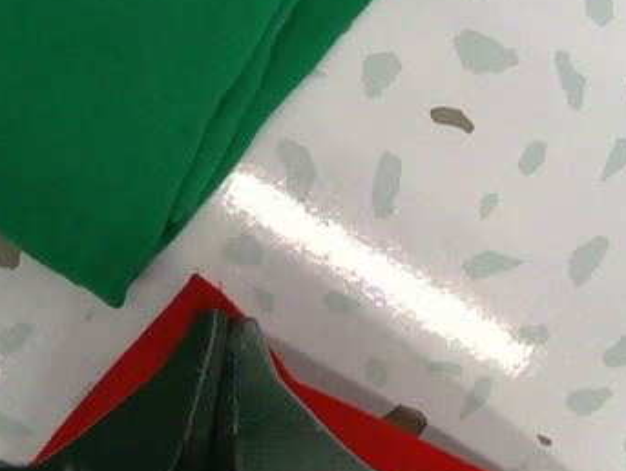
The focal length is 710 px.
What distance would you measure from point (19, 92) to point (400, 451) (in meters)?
0.148

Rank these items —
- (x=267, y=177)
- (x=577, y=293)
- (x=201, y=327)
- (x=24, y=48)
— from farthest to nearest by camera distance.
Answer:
1. (x=577, y=293)
2. (x=267, y=177)
3. (x=24, y=48)
4. (x=201, y=327)

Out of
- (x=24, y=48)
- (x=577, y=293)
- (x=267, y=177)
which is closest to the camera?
(x=24, y=48)

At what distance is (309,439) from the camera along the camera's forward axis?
0.278ft

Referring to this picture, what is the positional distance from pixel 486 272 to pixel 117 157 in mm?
117

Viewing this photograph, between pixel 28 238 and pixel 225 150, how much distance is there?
55 millimetres

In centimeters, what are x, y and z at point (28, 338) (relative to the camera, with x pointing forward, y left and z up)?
(19.6, 8.0, -2.9)

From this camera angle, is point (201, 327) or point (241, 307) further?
point (241, 307)

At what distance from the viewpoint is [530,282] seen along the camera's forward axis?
0.225 m

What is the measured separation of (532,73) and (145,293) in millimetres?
133

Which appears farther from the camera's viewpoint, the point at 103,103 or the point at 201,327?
the point at 103,103

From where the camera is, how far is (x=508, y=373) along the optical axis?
0.743 feet

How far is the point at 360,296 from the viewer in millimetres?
214

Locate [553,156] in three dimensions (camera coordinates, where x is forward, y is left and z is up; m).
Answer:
(0.222, -0.074, 0.025)

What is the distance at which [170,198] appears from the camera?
0.174 m

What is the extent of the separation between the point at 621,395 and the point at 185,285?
144mm

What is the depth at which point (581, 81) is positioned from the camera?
0.728ft

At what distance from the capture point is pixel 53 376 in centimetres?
19.8

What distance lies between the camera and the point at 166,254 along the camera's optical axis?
0.660 feet

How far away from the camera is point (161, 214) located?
0.572 ft

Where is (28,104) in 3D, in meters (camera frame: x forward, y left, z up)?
(0.164, 0.068, 0.031)

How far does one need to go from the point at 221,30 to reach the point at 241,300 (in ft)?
0.255

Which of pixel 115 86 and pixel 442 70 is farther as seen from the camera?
pixel 442 70
